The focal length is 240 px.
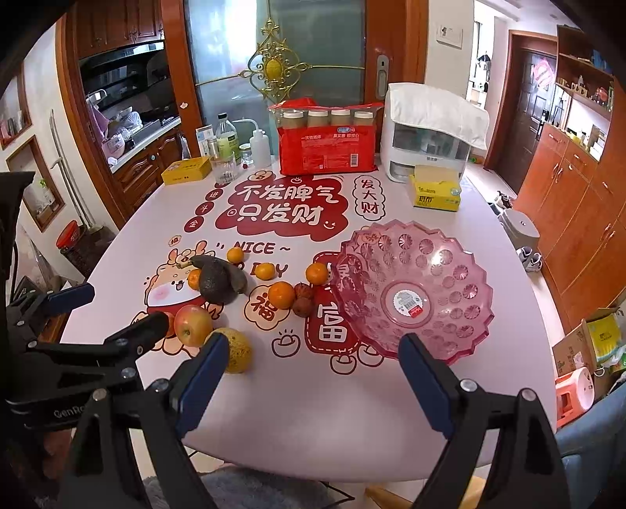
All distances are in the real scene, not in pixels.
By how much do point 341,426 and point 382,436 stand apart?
60 millimetres

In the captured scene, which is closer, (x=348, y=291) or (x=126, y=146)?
(x=348, y=291)

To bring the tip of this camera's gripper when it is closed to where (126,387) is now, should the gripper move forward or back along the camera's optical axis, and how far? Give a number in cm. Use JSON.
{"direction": "back", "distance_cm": 6.0}

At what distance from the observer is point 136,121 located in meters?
1.154

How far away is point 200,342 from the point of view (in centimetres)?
32.1

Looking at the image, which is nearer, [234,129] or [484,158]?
[234,129]

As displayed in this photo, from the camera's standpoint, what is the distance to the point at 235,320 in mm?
379

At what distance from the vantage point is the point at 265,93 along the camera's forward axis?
2.083 ft

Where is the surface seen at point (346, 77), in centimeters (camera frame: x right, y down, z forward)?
(10.4, -61.7, 58.1)

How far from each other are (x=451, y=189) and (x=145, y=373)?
30.82 inches

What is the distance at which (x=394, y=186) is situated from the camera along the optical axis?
628mm

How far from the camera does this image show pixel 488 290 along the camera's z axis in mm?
317

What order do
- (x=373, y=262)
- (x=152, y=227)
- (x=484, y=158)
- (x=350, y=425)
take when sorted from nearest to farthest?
(x=350, y=425), (x=373, y=262), (x=152, y=227), (x=484, y=158)

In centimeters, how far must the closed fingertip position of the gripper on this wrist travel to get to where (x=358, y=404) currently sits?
22.7

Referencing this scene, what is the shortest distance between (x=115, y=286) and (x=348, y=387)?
1.836 ft

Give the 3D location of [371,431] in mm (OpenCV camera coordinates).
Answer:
(79, 219, 262)

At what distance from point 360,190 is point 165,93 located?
7.491ft

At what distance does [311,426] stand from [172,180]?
2.784ft

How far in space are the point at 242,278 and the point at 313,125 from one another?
460mm

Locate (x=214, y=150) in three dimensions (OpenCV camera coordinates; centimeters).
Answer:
(-35.1, -41.8, 71.8)

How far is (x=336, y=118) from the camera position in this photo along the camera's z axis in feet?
1.849

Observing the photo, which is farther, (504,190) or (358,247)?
(504,190)

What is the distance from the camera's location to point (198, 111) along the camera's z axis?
66.4 centimetres

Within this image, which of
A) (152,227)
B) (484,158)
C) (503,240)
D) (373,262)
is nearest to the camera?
(373,262)

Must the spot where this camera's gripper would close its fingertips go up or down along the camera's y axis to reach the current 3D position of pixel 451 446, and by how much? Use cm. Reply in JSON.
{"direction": "down", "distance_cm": 1.8}

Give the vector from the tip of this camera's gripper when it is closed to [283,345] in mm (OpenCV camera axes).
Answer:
(-47, 79, 222)

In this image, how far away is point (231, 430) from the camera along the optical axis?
0.871 ft
